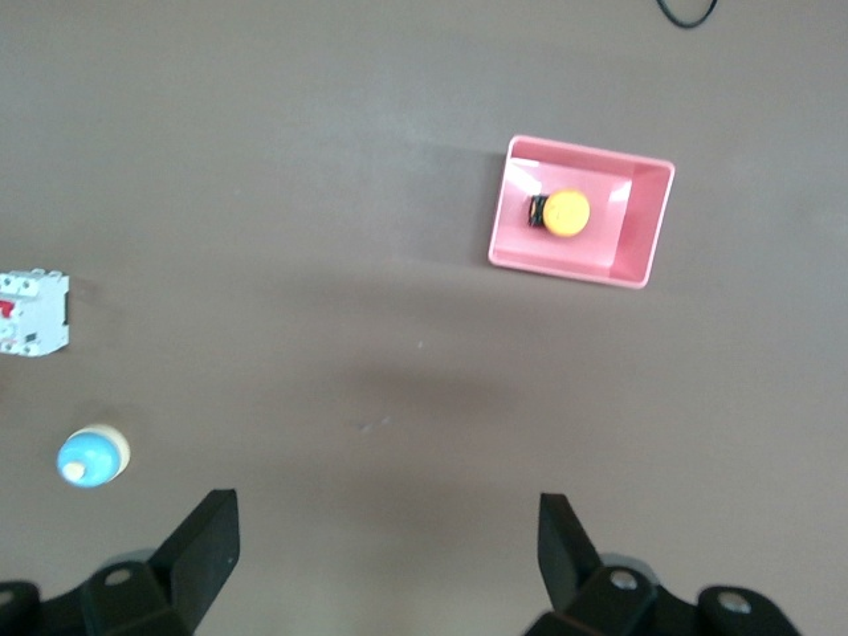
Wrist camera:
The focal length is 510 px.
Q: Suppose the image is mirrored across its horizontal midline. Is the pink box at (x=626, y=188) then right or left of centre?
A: right
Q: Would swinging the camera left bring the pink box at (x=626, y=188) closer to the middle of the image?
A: no
